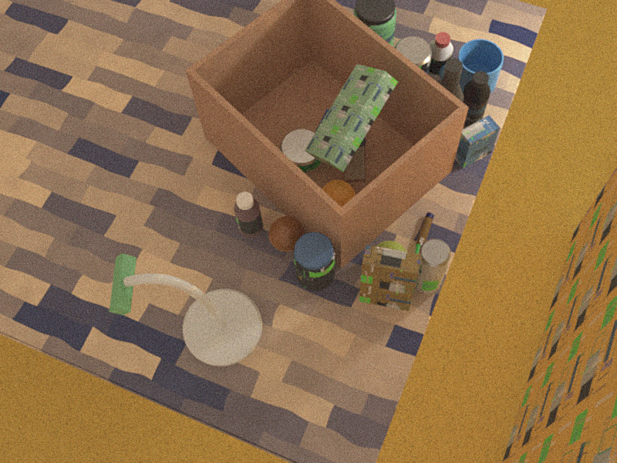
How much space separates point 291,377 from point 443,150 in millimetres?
486

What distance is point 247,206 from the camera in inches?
52.70

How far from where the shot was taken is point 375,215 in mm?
1330

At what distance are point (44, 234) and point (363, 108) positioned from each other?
66.3cm

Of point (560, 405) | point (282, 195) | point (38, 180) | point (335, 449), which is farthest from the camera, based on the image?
point (560, 405)

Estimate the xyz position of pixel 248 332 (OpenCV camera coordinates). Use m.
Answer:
(-0.106, 0.180, 1.336)

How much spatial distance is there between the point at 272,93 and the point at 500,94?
472 mm

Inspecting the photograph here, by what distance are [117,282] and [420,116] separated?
2.083 feet

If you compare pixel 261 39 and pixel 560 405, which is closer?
pixel 261 39

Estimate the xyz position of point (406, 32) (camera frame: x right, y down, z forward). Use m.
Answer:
(0.213, -0.430, 1.632)

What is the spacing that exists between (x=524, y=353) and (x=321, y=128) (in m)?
1.218

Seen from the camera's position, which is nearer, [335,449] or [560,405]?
[335,449]

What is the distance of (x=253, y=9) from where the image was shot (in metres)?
1.674

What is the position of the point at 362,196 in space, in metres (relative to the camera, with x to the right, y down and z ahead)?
(0.087, -0.057, 1.217)

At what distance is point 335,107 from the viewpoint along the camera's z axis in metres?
1.345

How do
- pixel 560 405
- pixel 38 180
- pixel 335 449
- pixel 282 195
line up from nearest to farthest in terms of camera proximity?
pixel 335 449 < pixel 282 195 < pixel 38 180 < pixel 560 405

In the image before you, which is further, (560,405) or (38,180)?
(560,405)

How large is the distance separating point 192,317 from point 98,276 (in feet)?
0.680

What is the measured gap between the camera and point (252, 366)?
52.27 inches

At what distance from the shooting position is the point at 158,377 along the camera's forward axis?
132.5 centimetres

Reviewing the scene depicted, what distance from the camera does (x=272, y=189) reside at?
1405 millimetres

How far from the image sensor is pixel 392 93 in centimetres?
143.4

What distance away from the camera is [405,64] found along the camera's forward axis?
52.27 inches
